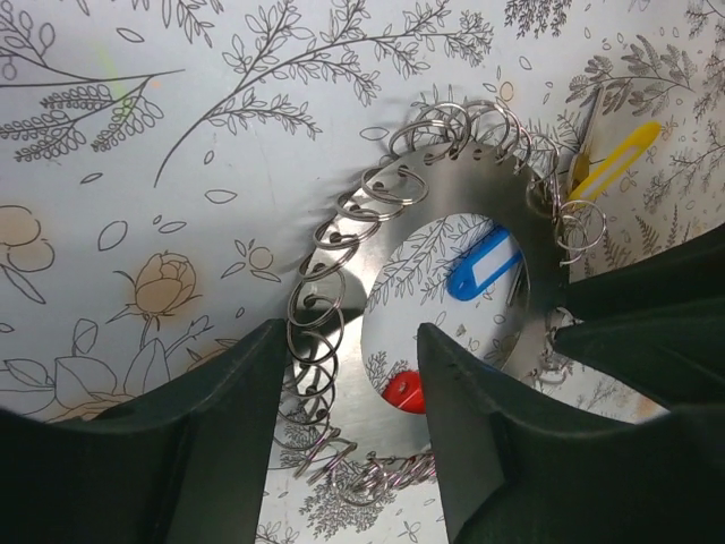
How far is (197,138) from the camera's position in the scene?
4.80 inches

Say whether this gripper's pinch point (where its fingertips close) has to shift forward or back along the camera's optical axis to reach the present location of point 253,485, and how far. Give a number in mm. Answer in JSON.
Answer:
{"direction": "back", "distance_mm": 45}

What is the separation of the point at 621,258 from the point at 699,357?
93mm

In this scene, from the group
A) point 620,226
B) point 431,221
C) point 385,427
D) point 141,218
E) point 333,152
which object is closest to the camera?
point 141,218

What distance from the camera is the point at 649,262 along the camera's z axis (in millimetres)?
199

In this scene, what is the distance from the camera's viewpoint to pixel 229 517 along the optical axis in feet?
0.278

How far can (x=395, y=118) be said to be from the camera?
0.499 feet

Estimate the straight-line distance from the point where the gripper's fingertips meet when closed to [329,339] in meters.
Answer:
0.016

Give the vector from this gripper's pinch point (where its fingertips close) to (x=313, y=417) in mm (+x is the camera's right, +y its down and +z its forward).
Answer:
(-14, 36, 21)

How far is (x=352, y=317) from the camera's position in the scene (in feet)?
0.544

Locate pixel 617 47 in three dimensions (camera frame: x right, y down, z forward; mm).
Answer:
(121, -105, 201)

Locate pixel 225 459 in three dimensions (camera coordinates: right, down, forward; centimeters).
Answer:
(-2.4, 3.4, 8.2)

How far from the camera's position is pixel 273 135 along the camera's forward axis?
0.132 metres

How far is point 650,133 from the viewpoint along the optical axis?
23.2 centimetres

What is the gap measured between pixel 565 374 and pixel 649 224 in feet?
0.335

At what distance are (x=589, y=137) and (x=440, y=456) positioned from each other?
0.174 metres

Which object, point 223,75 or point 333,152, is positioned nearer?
point 223,75

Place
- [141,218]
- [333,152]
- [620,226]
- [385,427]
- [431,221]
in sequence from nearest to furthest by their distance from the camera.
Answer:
[141,218] < [333,152] < [431,221] < [385,427] < [620,226]

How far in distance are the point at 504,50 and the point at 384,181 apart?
7.1cm

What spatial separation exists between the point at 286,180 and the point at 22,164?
0.067 metres

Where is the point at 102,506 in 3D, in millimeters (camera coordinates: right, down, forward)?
(-27, 25, 48)

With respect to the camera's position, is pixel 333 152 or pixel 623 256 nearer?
pixel 333 152

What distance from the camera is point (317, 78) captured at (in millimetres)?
134

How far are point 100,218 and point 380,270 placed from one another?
0.303ft

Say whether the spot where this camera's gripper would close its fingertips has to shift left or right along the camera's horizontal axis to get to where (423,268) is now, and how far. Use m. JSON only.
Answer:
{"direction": "right", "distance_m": 0.029}

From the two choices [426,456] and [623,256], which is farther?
[623,256]

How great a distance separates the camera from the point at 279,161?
0.135 metres
